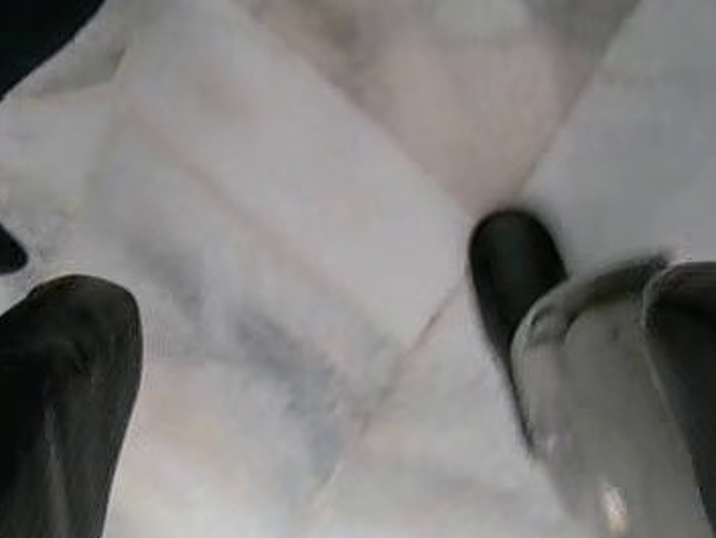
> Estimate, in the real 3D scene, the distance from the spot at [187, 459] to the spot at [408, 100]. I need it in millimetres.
329
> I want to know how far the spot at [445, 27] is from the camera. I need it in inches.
23.0
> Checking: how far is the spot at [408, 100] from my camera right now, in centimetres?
59.4
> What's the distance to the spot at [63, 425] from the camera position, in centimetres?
7.2
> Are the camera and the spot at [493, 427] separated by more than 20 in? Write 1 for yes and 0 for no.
1
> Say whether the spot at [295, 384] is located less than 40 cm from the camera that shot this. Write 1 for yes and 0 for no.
0
